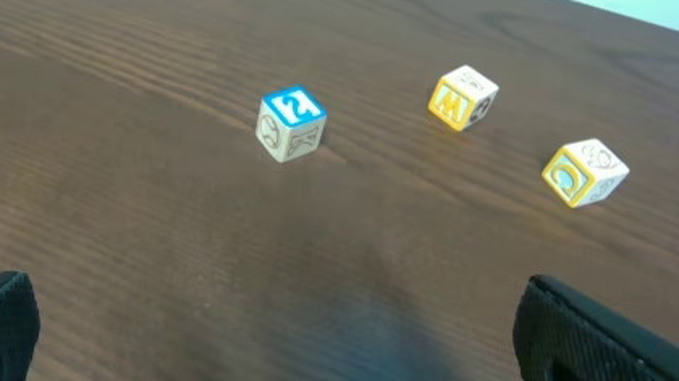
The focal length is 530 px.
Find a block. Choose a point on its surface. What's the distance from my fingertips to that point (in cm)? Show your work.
Where the fingertips would meet: pixel (268, 302), depth ≈ 9.5 cm
Block: pixel (291, 115), depth ≈ 30.4 cm
Forward = object depth - fingertip depth = 30.4 - 9.5 = 20.9 cm
Right of the fingertips ≈ 1.1 cm
Down from the fingertips ≈ -3.5 cm
Total distance = sqrt(forward^2 + right^2 + down^2) = sqrt(20.9^2 + 1.1^2 + (-3.5)^2) = 21.2 cm
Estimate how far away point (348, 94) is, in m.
0.378
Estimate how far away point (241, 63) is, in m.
0.384
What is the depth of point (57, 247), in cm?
25.3
